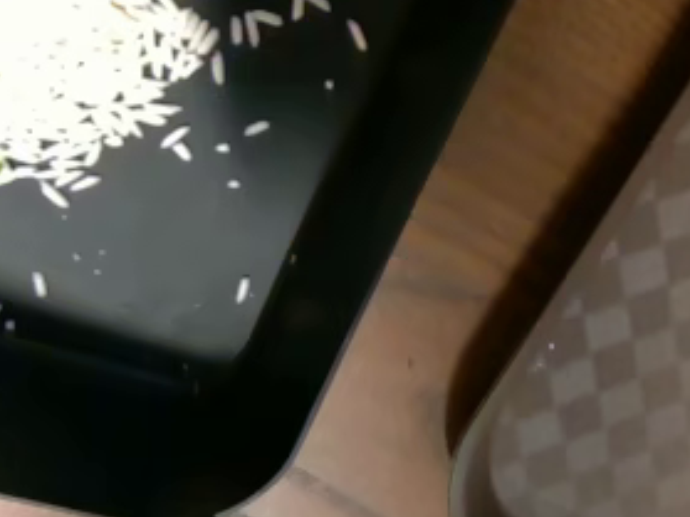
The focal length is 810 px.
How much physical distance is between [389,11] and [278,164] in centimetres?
4.1

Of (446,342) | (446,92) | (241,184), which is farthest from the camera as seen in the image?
(446,342)

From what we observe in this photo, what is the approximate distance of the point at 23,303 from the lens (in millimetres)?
189

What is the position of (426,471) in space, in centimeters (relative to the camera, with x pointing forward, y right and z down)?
(21.9, 2.3, 5.8)

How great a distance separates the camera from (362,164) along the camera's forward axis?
0.18 meters

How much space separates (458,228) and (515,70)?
0.04m

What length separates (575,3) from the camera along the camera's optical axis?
0.18m

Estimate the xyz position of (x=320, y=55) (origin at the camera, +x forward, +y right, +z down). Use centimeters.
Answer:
(17.6, -0.4, -4.3)

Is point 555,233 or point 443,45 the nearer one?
point 443,45

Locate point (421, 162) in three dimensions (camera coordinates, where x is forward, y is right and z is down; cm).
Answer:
(15.8, 1.5, -1.9)

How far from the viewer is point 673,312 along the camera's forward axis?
0.687 ft

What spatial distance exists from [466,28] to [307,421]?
8.4 cm

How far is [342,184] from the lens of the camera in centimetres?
18.2

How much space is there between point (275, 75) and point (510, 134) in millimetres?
55

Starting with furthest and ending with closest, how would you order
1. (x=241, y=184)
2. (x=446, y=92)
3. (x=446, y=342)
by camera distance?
(x=446, y=342), (x=241, y=184), (x=446, y=92)

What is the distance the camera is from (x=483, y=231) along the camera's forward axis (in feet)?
0.65

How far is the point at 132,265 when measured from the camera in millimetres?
188

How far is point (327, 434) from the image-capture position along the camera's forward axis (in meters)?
0.21

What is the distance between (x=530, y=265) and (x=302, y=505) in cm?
8.8

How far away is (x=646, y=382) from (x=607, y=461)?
0.089 ft

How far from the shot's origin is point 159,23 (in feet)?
0.56

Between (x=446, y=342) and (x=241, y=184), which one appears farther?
(x=446, y=342)

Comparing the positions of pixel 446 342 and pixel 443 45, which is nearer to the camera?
pixel 443 45
